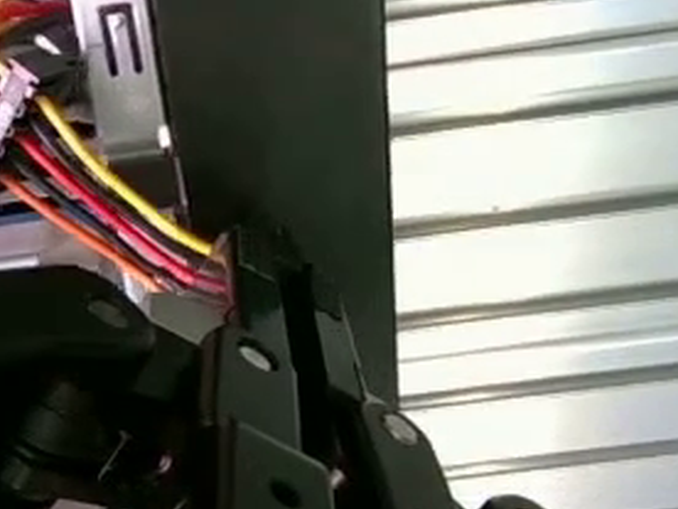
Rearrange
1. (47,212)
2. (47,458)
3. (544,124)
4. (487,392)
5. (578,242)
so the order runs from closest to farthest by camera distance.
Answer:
(47,458) → (47,212) → (544,124) → (578,242) → (487,392)

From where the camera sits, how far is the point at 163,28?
0.153 meters

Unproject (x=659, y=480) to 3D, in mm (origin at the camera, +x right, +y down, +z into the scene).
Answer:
(141, 101, 446)

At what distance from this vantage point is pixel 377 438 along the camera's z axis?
123 millimetres

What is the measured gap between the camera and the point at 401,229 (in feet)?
1.223

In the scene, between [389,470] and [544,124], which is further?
[544,124]

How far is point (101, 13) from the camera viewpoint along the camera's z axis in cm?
15.5

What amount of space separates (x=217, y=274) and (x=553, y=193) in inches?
9.50

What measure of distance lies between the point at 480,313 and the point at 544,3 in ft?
0.387

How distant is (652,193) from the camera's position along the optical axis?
38.0 cm

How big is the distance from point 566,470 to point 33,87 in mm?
343

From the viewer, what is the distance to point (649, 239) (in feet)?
1.276

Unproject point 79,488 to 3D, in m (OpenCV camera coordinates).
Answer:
(-0.030, 0.027, 0.107)

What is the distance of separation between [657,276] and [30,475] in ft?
1.093

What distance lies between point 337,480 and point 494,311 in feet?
0.922

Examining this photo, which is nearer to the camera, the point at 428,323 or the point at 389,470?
the point at 389,470

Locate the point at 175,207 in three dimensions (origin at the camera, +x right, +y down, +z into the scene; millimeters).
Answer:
(-29, -8, 171)

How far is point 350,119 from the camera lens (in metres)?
0.164

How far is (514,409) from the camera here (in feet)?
1.369

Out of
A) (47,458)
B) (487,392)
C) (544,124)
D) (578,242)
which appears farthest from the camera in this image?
(487,392)

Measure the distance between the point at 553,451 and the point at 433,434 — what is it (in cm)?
5.4

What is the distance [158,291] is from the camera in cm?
15.9
